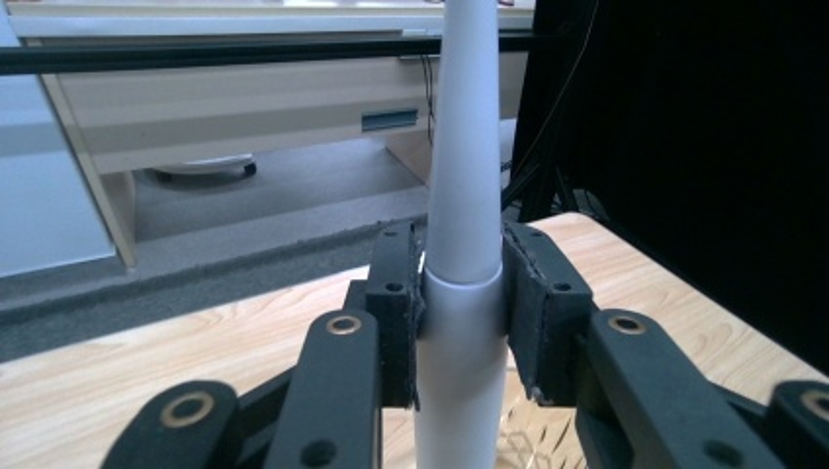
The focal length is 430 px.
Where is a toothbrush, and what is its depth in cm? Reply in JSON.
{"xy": [460, 294], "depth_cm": 9.0}
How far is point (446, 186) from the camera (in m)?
0.086
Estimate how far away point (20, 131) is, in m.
0.984
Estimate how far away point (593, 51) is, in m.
1.220
